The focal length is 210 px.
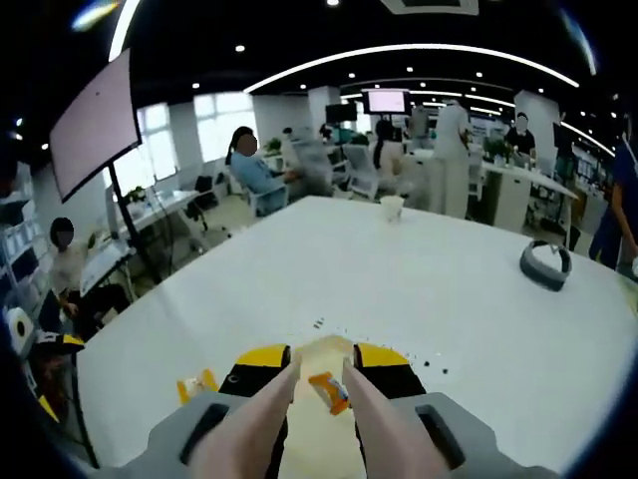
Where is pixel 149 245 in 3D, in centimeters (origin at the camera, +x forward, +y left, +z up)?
(203.2, 222.8, 1.7)

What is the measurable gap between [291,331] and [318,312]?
63mm

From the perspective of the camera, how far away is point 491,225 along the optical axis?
1.875 meters

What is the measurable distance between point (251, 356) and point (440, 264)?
0.484 meters

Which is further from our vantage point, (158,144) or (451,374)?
(158,144)

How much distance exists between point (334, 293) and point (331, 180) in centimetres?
189.6

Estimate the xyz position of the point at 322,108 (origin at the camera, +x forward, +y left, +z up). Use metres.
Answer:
(5.079, 0.010, 3.958)

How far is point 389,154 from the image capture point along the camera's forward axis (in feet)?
6.328

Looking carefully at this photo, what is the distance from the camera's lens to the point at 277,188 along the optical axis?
170.4 cm

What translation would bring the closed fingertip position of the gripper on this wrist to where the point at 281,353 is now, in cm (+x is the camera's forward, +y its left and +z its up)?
(-3.9, 3.1, 0.6)

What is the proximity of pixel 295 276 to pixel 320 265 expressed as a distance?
0.068m

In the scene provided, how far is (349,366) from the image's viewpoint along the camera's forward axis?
85 mm

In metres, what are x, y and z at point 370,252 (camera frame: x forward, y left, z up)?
(0.533, -0.122, -0.015)

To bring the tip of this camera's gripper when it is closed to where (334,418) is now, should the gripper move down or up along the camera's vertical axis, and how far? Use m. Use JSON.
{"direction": "down", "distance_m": 0.165}

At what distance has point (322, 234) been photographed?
65.1cm

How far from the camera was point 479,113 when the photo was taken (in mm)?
3726

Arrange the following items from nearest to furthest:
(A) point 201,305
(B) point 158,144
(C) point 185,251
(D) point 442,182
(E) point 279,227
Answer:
(A) point 201,305, (E) point 279,227, (D) point 442,182, (C) point 185,251, (B) point 158,144

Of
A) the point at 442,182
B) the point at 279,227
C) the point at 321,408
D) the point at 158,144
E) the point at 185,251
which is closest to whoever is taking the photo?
the point at 321,408

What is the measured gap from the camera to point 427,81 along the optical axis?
12.900 feet

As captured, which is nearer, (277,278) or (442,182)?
(277,278)

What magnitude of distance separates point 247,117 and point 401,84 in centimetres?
438.4

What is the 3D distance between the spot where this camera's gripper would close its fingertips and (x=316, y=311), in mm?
266

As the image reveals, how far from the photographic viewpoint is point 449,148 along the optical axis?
5.020ft

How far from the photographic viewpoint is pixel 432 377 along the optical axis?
0.234 meters

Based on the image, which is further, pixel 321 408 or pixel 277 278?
pixel 277 278

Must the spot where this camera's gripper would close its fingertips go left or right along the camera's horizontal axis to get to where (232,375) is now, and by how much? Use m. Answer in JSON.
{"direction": "left", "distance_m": 0.047}

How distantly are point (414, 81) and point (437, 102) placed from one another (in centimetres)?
92.3
